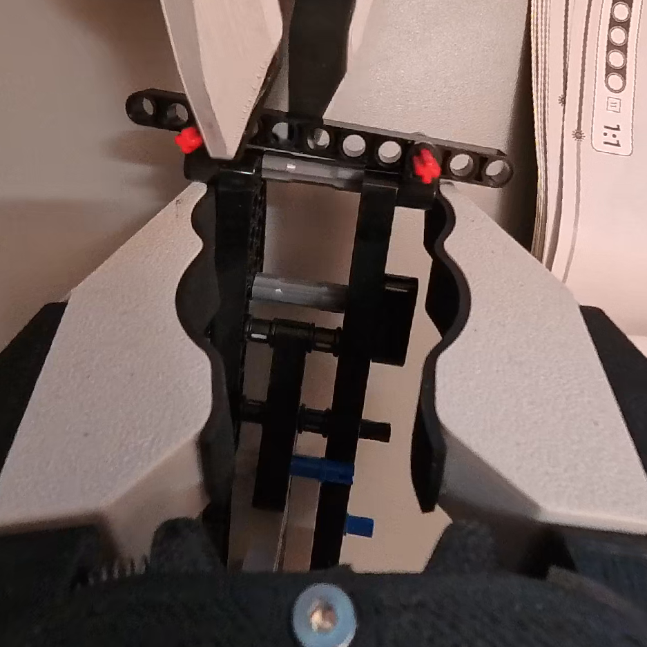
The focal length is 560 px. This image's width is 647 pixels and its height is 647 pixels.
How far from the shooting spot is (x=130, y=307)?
0.091 m

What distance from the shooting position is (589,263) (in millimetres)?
170

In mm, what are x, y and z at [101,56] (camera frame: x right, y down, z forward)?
(-68, -83, 157)

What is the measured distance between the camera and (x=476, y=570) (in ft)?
0.203

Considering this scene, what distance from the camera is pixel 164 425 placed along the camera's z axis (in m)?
0.075

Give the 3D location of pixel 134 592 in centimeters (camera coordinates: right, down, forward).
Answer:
(-1.8, 2.4, 5.6)

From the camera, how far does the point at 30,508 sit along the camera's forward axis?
6.7 cm

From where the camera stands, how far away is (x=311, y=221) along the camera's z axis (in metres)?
0.181

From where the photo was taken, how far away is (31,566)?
0.204ft

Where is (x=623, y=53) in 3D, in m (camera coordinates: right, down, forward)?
(0.098, -0.090, 0.168)

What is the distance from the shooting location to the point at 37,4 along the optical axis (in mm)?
150

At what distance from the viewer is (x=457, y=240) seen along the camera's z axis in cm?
10.6
